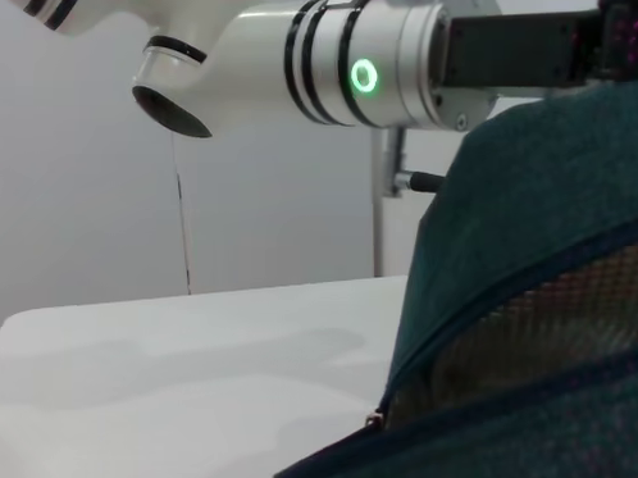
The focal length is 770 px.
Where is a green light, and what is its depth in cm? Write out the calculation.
Location: (364, 72)
Opposite edges: (364, 59), (364, 92)
Apparent size = 92 − 59 = 33 px
Physical size ≈ 1.3 cm
Distance from the camera = focal length × physical size / apparent size = 770 × 1.3 / 33 = 30.3 cm
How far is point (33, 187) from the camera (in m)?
1.31
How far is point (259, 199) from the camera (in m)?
1.36
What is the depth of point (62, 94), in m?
1.28
